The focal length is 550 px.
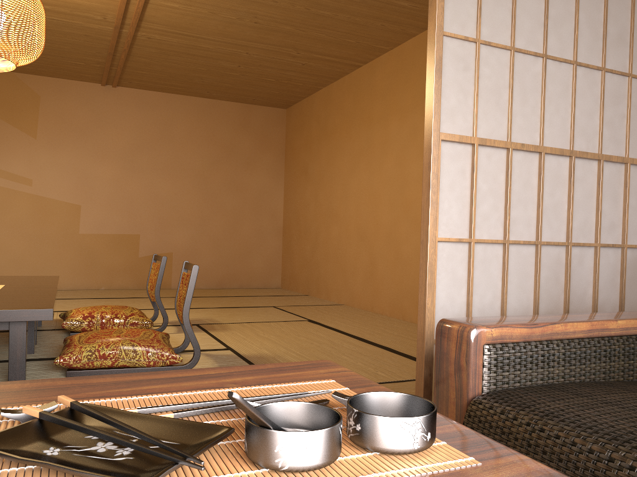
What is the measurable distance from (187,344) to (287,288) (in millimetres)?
4285

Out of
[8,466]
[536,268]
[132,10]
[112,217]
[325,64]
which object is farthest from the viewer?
[112,217]

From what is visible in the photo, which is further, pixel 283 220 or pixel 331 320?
pixel 283 220

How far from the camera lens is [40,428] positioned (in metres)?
0.50

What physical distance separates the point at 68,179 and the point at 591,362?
6.51 metres

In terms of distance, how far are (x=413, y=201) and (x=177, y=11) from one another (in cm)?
250

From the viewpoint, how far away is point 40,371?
2.71 metres

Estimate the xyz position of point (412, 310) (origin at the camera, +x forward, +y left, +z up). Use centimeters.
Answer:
(477, -82, -53)

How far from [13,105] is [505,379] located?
6.73 m

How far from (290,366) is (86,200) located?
649 centimetres

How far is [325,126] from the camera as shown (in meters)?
6.50

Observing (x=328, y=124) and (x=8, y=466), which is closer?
(x=8, y=466)

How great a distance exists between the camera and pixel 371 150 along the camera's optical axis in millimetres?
5481

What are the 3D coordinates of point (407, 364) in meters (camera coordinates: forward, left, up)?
(3.13, -0.51, -0.65)

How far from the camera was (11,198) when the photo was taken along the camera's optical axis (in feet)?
20.7

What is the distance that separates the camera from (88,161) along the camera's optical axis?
6.65 metres

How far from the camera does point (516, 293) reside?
314 cm

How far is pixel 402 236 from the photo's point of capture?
4.94 m

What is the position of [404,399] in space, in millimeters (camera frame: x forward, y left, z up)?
(557, -86, -152)

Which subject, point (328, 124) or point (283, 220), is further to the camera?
point (283, 220)

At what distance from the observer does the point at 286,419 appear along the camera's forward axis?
0.52 metres

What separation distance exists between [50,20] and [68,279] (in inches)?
121

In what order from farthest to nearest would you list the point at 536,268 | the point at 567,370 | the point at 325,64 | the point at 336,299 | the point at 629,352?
the point at 336,299 → the point at 325,64 → the point at 536,268 → the point at 629,352 → the point at 567,370
